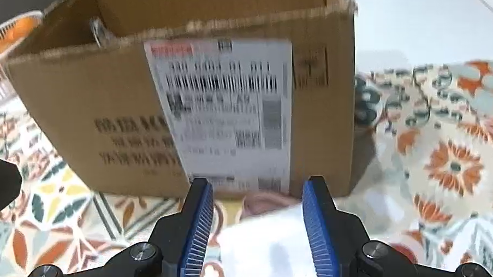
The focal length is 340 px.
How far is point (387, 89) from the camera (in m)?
0.32
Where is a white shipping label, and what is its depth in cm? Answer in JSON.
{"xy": [223, 93], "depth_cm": 17.5}
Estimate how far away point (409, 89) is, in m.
0.31
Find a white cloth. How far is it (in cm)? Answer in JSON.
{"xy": [268, 265], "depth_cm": 18.7}
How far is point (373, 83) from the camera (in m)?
0.33
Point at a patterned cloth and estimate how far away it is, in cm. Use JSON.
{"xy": [480, 161], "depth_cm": 23.0}
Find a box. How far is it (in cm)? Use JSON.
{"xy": [92, 98], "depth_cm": 18.8}
